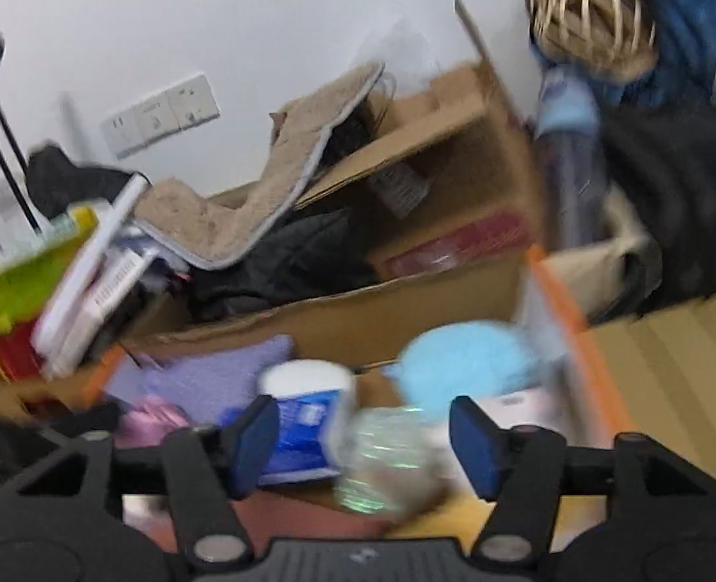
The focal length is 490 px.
**Work out how far the surface at <36, 205> is from the camera's viewpoint. In mm, please.**
I'd estimate 700 mm.

**From the camera's point of view, which is nearer: the tissue pack at <305, 428> or the surface at <198, 353>?**
That's the tissue pack at <305, 428>.

**Which has the lower depth value, the surface at <271, 251> or the surface at <294, 134>?**
The surface at <271, 251>, I think.

**Range to the surface at <377, 223>, in mm?**
511 mm, roughly.

**The surface at <268, 343> — depth, in mm?**
Approximately 350 mm.

**How far into the scene is the surface at <185, 480>, counting from the camera, in mm?**
Depth: 73 mm.

**For the log: distance between the tissue pack at <305, 428> and the surface at <198, 353>, in mm?**
My estimate is 154 mm.

